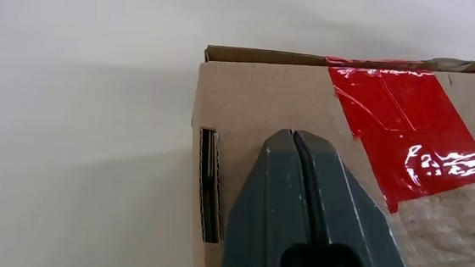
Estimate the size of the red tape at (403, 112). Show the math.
True size ≈ 4.9 cm
Opposite edges: (383, 70), (442, 192)
Apparent size = √((442 − 383)² + (192 − 70)²) = 136 px
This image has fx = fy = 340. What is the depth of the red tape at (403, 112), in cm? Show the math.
Distance from the camera = focal length × true size / apparent size = 340 × 4.9 / 136 = 12.3 cm
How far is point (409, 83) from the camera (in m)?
0.130
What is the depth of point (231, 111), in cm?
10.4
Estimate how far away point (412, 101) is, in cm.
12.6
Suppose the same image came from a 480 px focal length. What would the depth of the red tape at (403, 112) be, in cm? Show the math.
Distance from the camera = focal length × true size / apparent size = 480 × 4.9 / 136 = 17.3 cm
